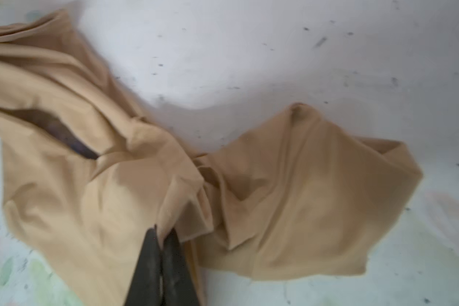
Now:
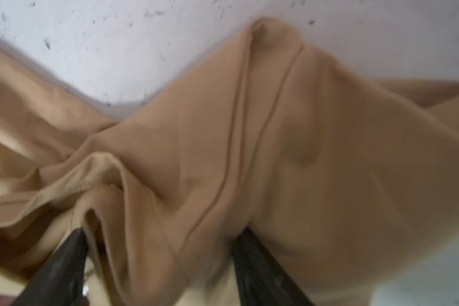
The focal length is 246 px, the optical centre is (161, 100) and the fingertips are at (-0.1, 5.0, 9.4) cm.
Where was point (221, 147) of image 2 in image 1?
[274, 165]
